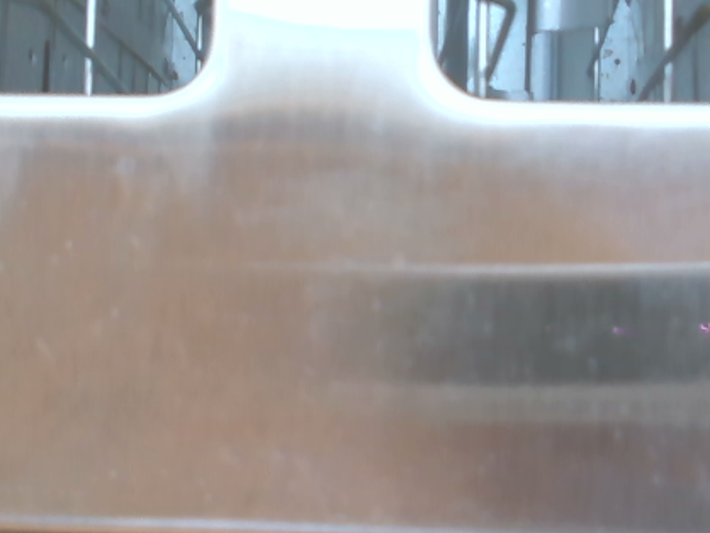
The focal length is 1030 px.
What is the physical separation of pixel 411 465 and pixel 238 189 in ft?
0.09

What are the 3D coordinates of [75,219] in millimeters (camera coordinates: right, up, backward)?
(-23, 4, -86)

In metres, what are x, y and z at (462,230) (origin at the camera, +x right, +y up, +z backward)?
(0.009, 0.003, -0.084)

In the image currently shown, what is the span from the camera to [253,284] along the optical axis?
85 millimetres

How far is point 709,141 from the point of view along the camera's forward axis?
3.29 inches

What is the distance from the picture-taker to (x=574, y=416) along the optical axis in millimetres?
83

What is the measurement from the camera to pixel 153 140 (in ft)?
0.28

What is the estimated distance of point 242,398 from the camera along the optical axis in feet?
0.28

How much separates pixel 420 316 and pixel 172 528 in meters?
0.03

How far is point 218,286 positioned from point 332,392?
0.042 feet

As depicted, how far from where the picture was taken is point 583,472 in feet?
0.27

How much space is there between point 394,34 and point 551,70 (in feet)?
0.51

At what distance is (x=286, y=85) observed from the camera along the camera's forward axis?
8.6cm

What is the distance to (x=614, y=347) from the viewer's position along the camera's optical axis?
8.3 cm

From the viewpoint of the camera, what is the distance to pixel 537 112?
3.32 inches

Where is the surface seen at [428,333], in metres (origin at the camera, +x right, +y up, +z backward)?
(0.006, -0.005, -0.084)

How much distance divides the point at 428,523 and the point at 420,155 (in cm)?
3.0
